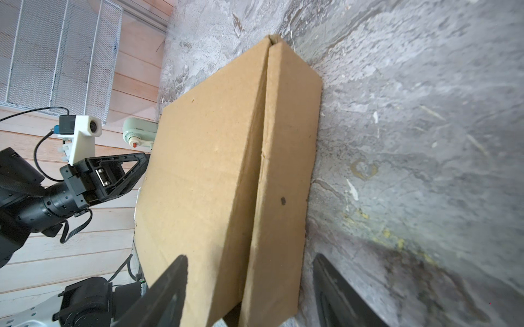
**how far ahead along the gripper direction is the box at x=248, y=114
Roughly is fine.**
Approx. 5cm.

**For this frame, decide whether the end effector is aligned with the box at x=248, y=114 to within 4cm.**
No.

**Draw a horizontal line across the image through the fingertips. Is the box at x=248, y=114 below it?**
No.

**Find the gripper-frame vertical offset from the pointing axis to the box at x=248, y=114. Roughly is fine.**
6cm up.

